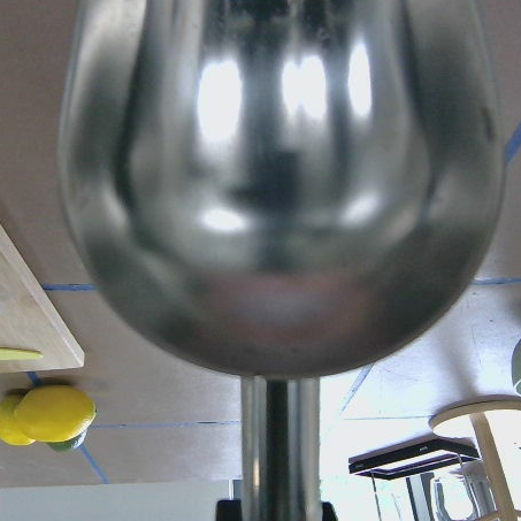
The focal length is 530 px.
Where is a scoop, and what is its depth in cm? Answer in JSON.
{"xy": [281, 146], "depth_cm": 8.6}
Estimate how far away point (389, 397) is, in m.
0.74
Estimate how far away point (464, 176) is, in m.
0.10
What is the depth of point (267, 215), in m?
0.09
